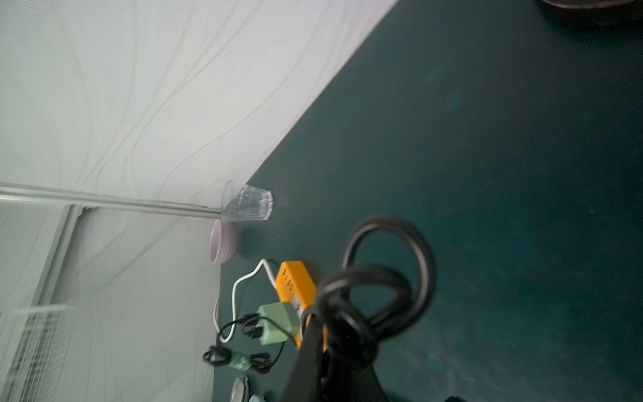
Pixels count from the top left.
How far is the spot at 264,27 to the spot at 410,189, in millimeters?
approx 296 millimeters
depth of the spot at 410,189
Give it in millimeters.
Depth: 240 millimeters.
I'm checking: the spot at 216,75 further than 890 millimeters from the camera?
no
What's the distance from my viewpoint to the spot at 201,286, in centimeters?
The camera is 76.2 centimeters from the spot at 201,286.
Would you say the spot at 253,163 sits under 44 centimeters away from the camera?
no
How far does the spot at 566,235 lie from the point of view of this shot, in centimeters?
Depth: 14.4 centimeters.
